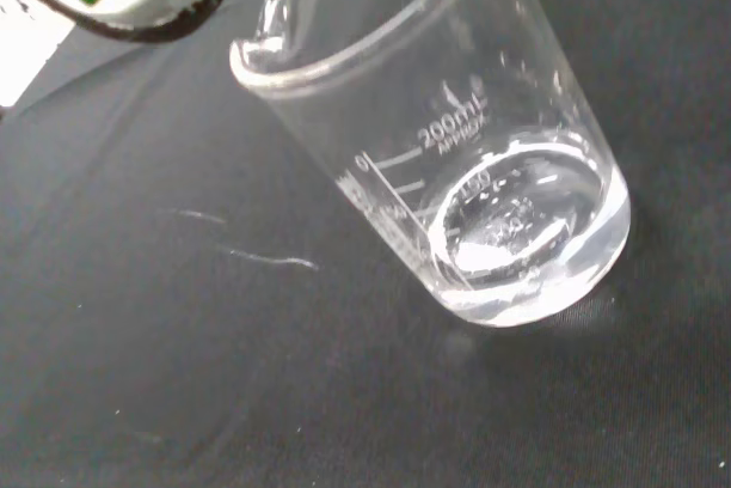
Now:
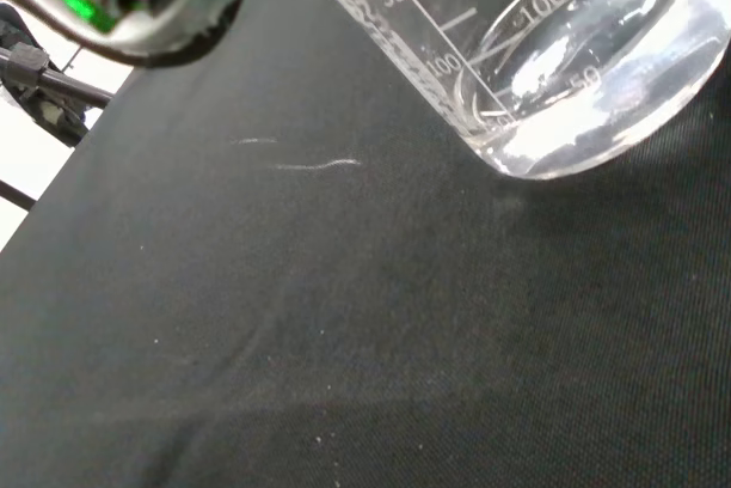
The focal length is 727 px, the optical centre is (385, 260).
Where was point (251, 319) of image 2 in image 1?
[223, 407]
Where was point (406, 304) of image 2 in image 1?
[377, 416]
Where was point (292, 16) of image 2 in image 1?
[221, 80]
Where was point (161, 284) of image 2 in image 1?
[113, 352]
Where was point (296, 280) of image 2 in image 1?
[266, 374]
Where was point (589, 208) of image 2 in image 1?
[525, 358]
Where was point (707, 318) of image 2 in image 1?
[614, 467]
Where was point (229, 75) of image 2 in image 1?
[156, 129]
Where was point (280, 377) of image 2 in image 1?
[262, 468]
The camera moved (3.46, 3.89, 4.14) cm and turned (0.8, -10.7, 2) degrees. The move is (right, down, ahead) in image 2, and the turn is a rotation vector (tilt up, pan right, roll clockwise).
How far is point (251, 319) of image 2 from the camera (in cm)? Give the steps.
Match in image 1: (223, 407)
Lens distortion: small
Without the rotation = (223, 407) rotated by (-0.8, 10.7, -2) degrees = (366, 417)
Disparity in x = 366 − 251 = 115 px
Pixels from centre = 366 − 385 = -19 px
Depth = (focal length × move right − pixels from centre × move ahead) / disparity = (727 × 3.46 − (-19) × 4.14) / 115 = (2515.42 − (-78.66)) / 115 = 2594.08 / 115 = 22.6 cm
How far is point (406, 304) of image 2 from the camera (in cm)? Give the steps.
Match in image 1: (377, 416)
Lens distortion: small
Without the rotation = (377, 416) rotated by (-0.8, 10.7, -2) degrees = (520, 427)
Disparity in y = 427 − 304 = 123 px
Pixels from centre = 427 − 260 = 167 px
Depth = (focal length × move down − pixels from centre × move ahead) / disparity = (727 × 3.89 − 167 × 4.14) / 123 = (2828.03 − 691.38) / 123 = 2136.65 / 123 = 17.4 cm
